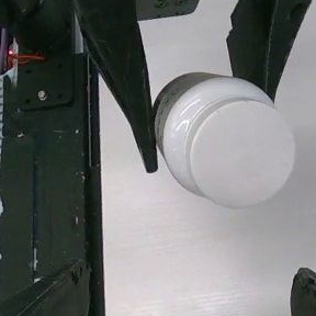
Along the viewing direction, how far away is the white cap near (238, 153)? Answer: Approximately 14.8 centimetres.
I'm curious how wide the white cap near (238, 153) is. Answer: Approximately 3.7 centimetres.
